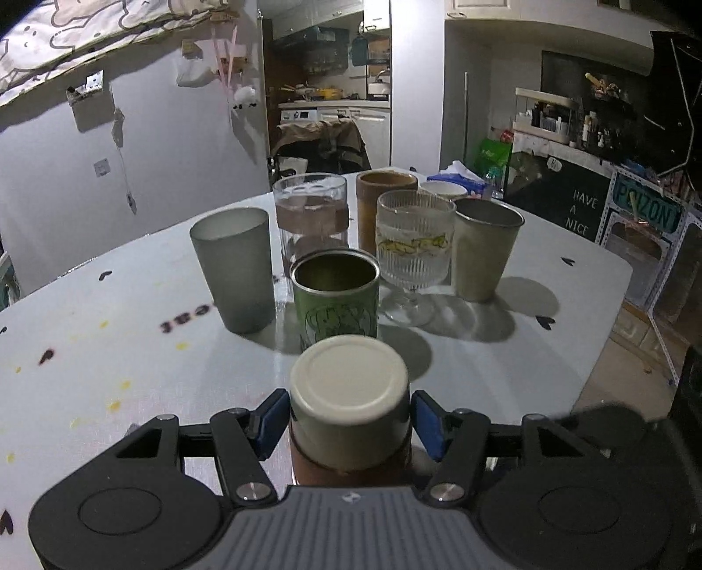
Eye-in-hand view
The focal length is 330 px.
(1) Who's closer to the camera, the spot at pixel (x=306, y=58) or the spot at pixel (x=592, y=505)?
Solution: The spot at pixel (x=592, y=505).
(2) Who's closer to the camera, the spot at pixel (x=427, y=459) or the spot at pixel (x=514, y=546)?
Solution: The spot at pixel (x=514, y=546).
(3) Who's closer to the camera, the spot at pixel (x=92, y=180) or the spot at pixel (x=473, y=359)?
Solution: The spot at pixel (x=473, y=359).
